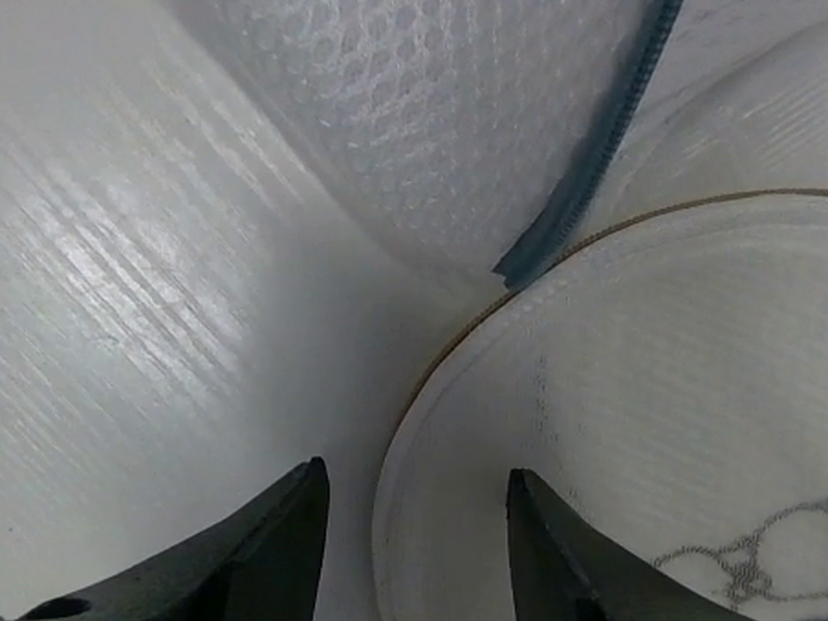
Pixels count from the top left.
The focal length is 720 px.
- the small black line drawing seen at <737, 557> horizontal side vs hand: Right.
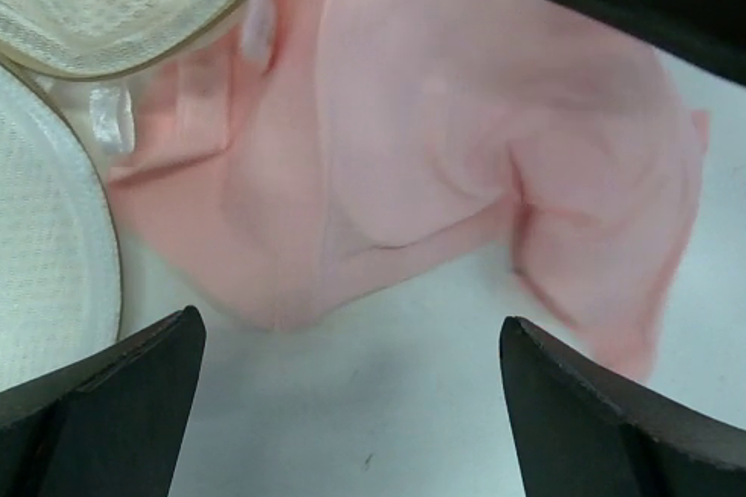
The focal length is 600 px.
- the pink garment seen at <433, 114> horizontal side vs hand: Right.
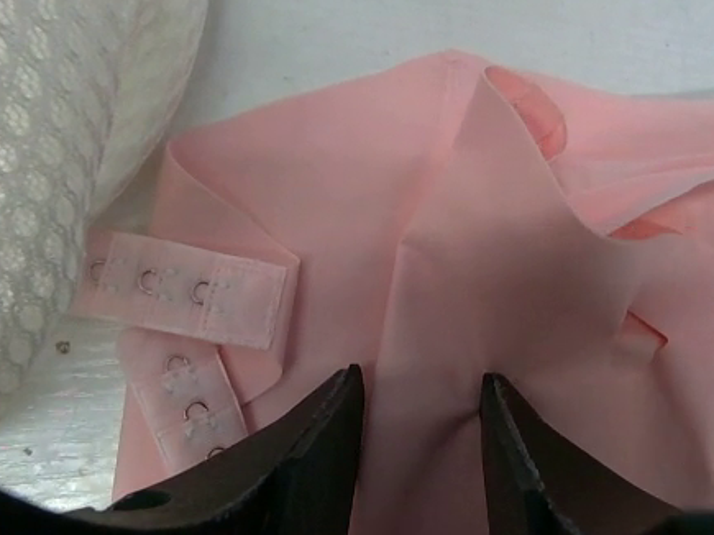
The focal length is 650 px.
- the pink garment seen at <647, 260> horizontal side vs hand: Right.
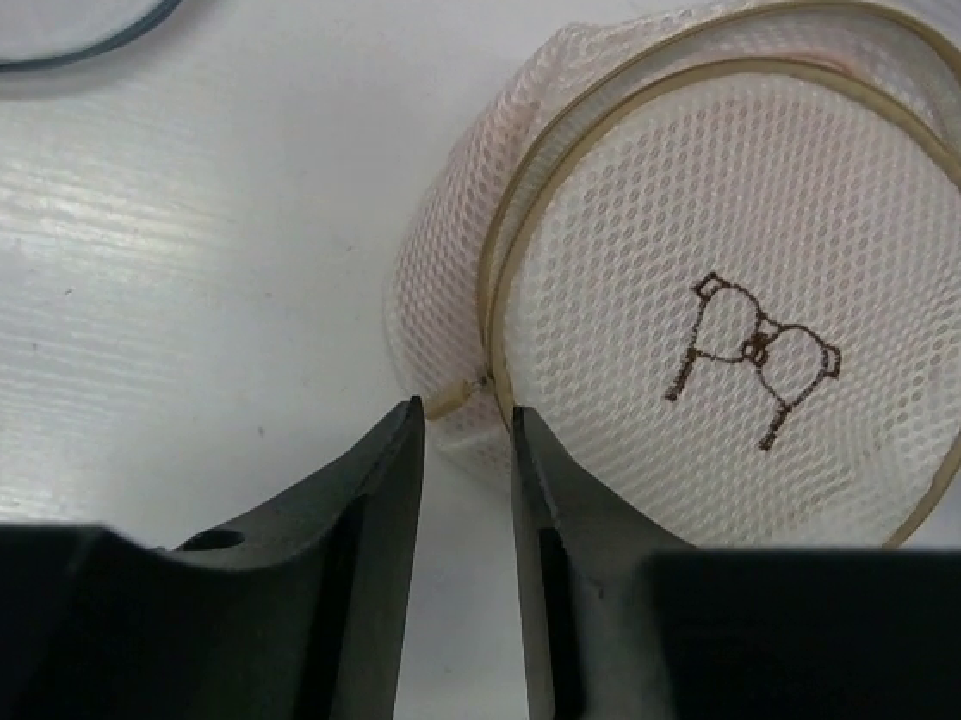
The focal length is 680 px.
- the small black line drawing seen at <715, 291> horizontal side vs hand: Right.
